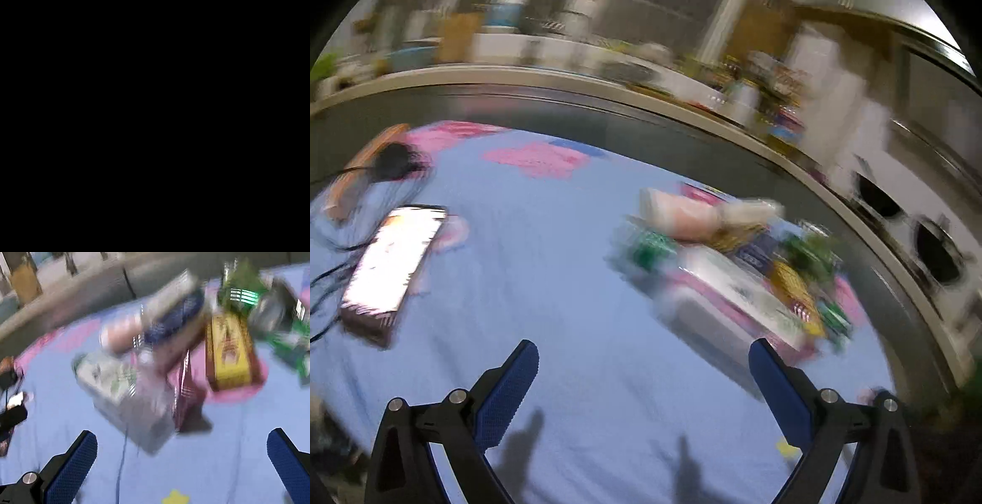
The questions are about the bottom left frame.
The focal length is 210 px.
<question>Say which is more distant from the camera: the dark blue pack at (177, 318) or the yellow box at (228, 349).</question>
<answer>The dark blue pack</answer>
<question>Which is further off, the spot at (294, 396) or the spot at (35, 259)?</question>
<answer>The spot at (35, 259)</answer>
<question>Depth ordering question: the spot at (152, 394) in front of the spot at (109, 336) relative to the camera? (Y/N)</question>
<answer>Y</answer>
<question>What distance separates the spot at (256, 336) from the camera in cm?</question>
<answer>26.3 cm</answer>
